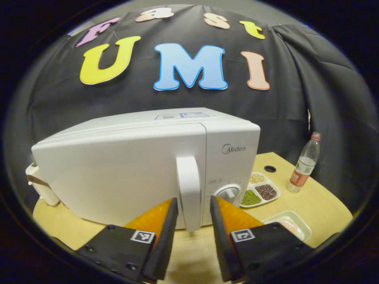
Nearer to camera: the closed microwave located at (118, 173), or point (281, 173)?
The closed microwave located at (118, 173)
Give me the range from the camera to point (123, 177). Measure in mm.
144 millimeters
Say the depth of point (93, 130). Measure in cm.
15.4 centimeters
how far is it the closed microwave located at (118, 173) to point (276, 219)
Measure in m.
0.391 meters
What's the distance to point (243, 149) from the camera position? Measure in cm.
14.9 centimeters
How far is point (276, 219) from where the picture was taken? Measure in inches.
8.7 inches
